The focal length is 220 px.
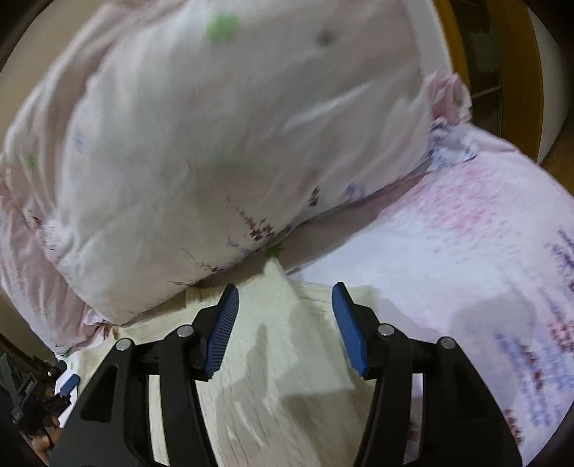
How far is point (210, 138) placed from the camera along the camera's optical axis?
0.422ft

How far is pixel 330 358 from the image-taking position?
0.137 meters

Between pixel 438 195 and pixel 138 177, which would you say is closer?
pixel 138 177

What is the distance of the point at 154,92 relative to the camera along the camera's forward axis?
10.6 centimetres

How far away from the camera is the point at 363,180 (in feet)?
0.653

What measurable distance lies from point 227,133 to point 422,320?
185mm

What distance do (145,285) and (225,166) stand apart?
0.158 metres

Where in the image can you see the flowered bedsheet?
(484, 251)

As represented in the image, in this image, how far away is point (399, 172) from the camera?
20.9cm

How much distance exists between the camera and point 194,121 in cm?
12.0

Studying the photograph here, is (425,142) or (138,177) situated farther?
(425,142)

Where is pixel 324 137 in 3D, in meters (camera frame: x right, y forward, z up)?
(0.027, 0.152, 0.072)

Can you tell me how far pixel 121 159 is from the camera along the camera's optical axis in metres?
0.123

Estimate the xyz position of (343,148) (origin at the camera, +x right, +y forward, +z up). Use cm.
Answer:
(4.5, 16.5, 6.9)

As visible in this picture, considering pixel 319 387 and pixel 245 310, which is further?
pixel 245 310

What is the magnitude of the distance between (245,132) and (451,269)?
0.185 m

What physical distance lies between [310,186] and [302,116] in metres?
0.061

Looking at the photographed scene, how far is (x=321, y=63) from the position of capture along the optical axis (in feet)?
0.383
